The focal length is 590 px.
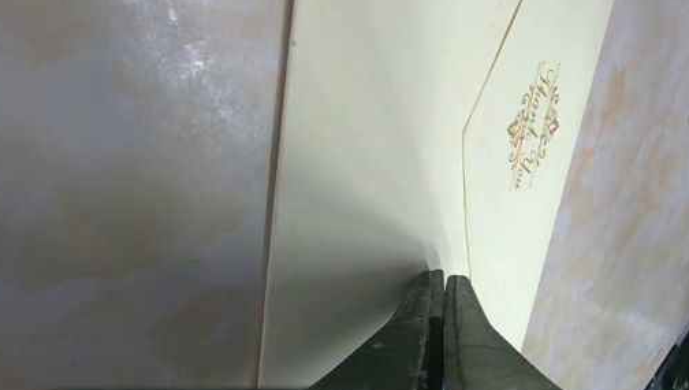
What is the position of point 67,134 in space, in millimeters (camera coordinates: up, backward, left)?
(8, -83, 35)

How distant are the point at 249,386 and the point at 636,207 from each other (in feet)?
0.614

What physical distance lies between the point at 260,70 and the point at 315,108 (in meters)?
0.013

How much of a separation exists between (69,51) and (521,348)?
0.177 meters

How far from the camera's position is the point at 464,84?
132 millimetres

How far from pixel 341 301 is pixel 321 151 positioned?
1.45 inches

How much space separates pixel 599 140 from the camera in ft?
0.624

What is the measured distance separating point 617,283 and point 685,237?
0.093 metres

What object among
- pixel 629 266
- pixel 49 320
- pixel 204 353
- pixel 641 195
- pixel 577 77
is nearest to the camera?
pixel 49 320

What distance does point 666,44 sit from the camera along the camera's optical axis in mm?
200

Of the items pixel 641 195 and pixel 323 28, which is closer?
pixel 323 28

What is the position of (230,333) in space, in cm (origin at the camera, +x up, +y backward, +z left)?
(-2.6, -11.3, 2.1)

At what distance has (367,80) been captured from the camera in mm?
113

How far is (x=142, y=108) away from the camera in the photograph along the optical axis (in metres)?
0.088

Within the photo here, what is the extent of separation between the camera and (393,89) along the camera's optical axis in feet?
0.387

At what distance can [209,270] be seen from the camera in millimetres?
105

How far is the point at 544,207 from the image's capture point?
0.179m

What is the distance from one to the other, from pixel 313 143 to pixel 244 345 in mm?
41

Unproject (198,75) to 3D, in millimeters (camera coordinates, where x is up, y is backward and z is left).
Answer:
(17, -92, 21)

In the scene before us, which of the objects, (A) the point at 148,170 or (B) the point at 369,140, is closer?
(A) the point at 148,170

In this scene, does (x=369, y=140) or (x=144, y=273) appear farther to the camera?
(x=369, y=140)

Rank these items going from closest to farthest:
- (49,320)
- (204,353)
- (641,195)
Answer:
(49,320)
(204,353)
(641,195)

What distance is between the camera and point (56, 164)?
84mm
